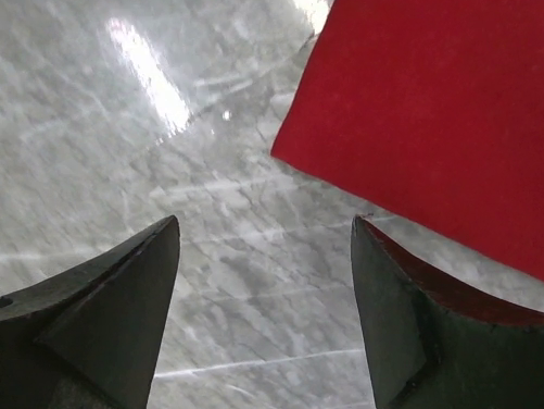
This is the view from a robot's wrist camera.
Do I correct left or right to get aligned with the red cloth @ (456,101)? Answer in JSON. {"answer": "right"}
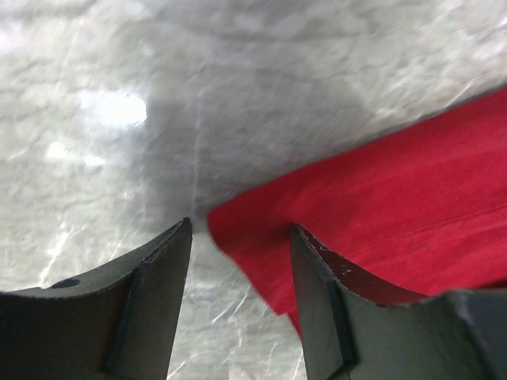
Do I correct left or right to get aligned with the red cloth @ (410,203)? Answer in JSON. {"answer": "right"}
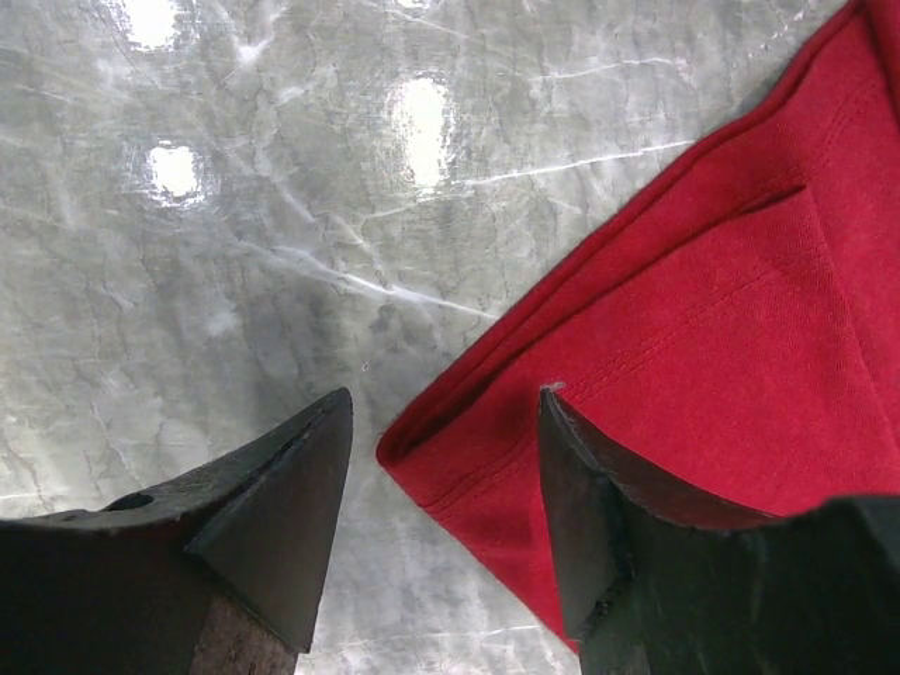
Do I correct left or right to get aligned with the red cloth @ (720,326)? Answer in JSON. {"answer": "right"}
